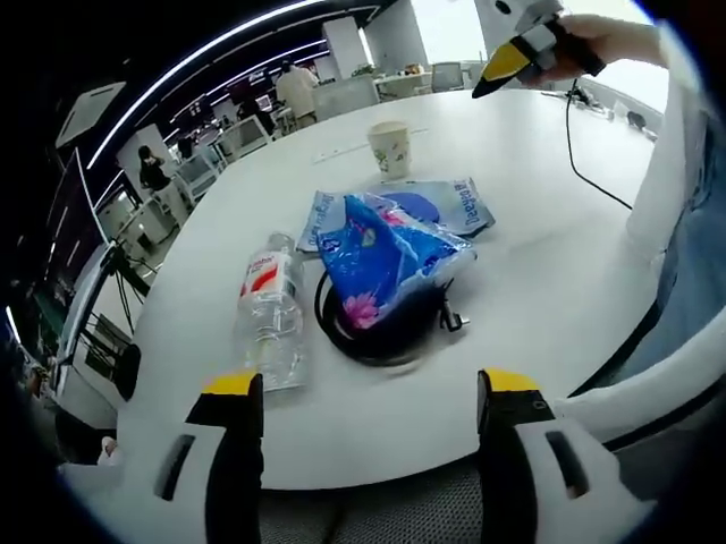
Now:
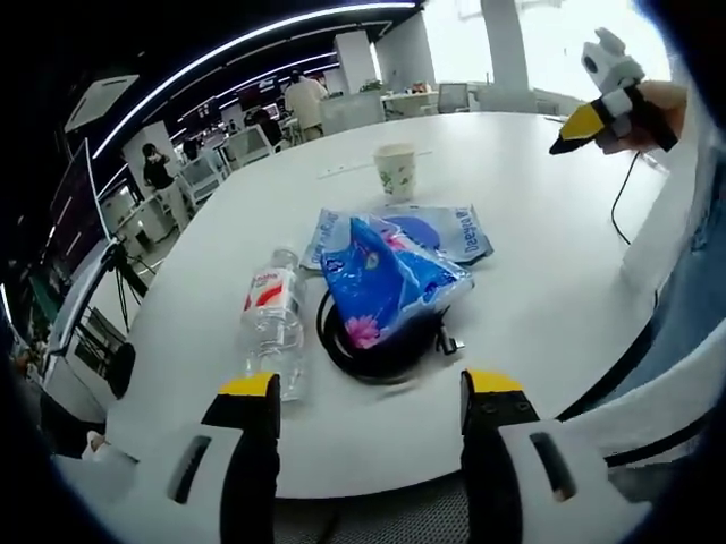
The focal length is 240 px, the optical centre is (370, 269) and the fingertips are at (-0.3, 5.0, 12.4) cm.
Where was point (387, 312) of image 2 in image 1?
[385, 288]
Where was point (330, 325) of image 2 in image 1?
[329, 307]
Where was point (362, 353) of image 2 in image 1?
[362, 333]
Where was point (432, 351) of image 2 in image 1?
[436, 328]
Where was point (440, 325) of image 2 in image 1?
[444, 301]
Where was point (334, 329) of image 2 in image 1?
[333, 311]
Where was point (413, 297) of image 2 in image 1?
[411, 271]
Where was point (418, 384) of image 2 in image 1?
[422, 364]
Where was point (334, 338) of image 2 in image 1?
[333, 320]
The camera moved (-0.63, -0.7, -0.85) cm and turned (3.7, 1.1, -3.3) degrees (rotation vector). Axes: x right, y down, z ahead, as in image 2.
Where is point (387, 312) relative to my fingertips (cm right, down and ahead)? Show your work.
Match in image 1: (385, 288)
Lens distortion: small
Corrected for the turn = (385, 288) rotated by (-3.7, -1.1, 3.3) degrees = (379, 304)
Parallax in x = 379 - 387 = -8 px, too small to triangulate
Depth by eye: about 17.9 cm
Right of the camera = (x - centre x) * depth / focal length = (387 - 370) * 17.9 / 240 = 1.3 cm
Down from the camera = (y - centre y) * depth / focal length = (312 - 269) * 17.9 / 240 = 3.2 cm
Offset = (right, down, depth) - fingertips = (1.3, 3.2, 17.9) - (-0.3, 5.0, 12.4) = (1.6, -1.8, 5.5) cm
Between the fingers? no
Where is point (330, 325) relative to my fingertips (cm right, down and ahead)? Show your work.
Match in image 1: (329, 307)
Lens distortion: small
Corrected for the turn = (329, 307) rotated by (-3.7, -1.1, 3.3) degrees = (321, 321)
Parallax in x = 321 - 330 = -9 px, too small to triangulate
Depth by eye: about 21.4 cm
Right of the camera: about -3.7 cm
Down from the camera: about 5.2 cm
Offset = (right, down, depth) - fingertips = (-3.7, 5.2, 21.4) - (-0.3, 5.0, 12.4) = (-3.4, 0.2, 9.0) cm
Between the fingers? no
